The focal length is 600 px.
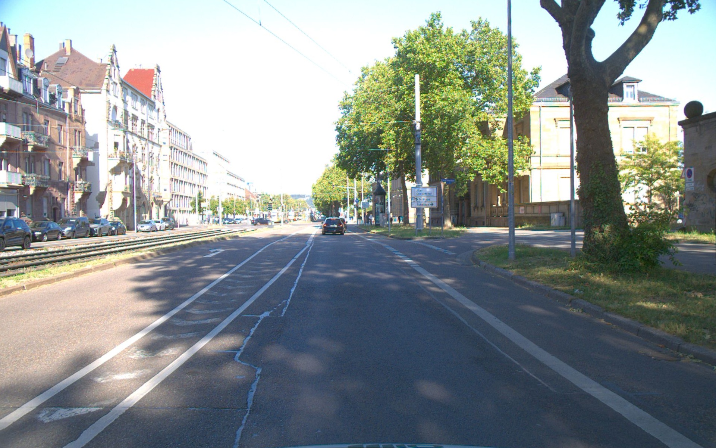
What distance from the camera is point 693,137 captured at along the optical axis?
81.9 ft

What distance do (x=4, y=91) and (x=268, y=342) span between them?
4935 centimetres

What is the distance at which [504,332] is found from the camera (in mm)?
8396

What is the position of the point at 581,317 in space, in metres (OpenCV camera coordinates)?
(3.54, 1.51, 9.81)

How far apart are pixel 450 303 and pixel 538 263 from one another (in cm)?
581

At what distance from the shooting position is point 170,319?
8.92m

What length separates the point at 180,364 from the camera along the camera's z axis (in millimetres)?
6232

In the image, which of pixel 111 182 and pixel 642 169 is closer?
pixel 642 169

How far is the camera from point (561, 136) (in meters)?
49.0

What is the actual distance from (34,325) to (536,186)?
1757 inches

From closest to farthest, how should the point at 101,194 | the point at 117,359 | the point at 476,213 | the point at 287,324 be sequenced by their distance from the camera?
the point at 117,359 < the point at 287,324 < the point at 476,213 < the point at 101,194

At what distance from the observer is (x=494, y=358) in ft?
22.7

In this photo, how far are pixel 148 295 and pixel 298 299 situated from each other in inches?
113

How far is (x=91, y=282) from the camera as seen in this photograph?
13333mm

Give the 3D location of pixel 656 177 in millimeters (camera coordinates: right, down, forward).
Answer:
(20806, -2898, 42885)

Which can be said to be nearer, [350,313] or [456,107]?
[350,313]

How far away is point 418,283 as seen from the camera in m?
13.7

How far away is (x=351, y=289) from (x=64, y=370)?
706 centimetres

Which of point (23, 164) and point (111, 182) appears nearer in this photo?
point (23, 164)

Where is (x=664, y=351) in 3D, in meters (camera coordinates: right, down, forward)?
(3.78, 1.57, 7.56)

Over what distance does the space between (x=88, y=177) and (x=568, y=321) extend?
234ft

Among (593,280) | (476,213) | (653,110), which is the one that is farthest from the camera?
(476,213)

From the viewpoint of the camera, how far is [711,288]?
1060cm
